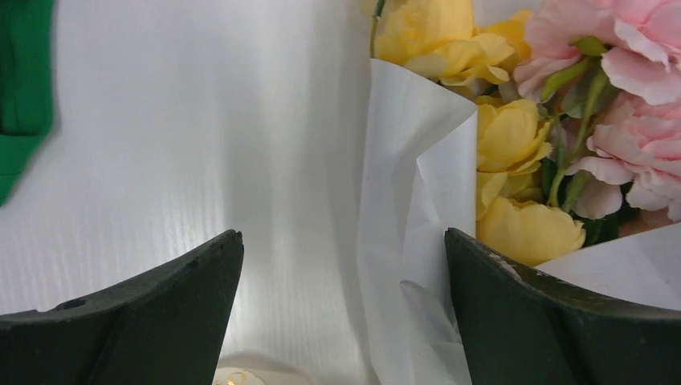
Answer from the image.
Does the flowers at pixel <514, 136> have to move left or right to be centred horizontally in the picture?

Left

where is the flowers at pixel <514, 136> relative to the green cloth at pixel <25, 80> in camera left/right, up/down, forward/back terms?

9.0 inches to the right; 1.1 inches down; 0.3 inches back

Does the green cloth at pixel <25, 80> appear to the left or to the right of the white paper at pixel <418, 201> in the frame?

Left

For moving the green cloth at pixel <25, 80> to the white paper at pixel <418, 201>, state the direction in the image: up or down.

Down

